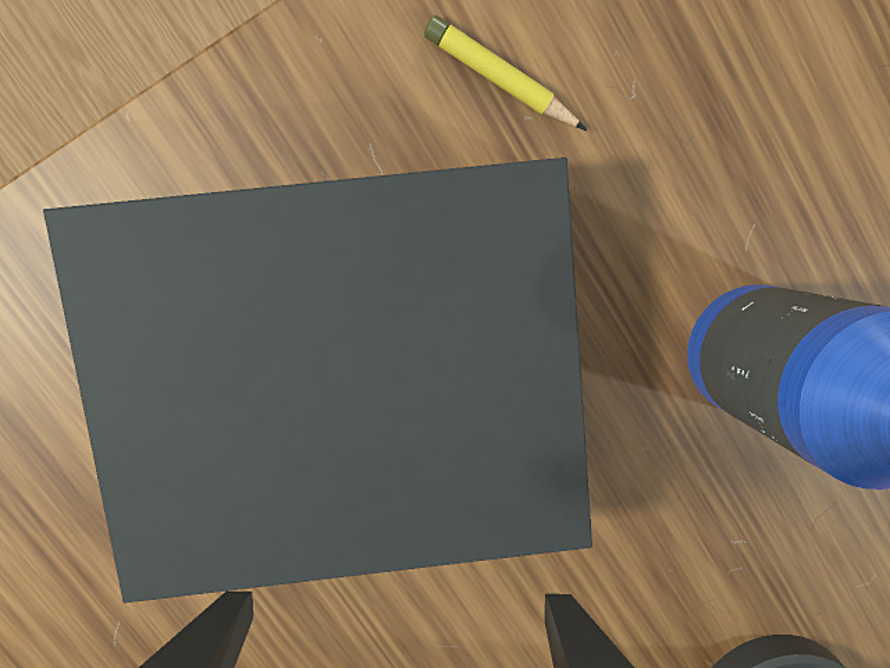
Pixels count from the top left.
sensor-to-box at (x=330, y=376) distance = 26.5 centimeters
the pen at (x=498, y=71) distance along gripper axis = 16.4 centimeters
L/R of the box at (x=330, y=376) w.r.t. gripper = left
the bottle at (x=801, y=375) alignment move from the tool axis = right: 14.1 centimeters, up: 3.8 centimeters
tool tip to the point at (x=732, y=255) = 24.5 centimeters
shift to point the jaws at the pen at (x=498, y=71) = right: 3.6 centimeters, up: 15.5 centimeters
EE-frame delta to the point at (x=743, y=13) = right: 15.2 centimeters, up: 18.4 centimeters, forward: 18.1 centimeters
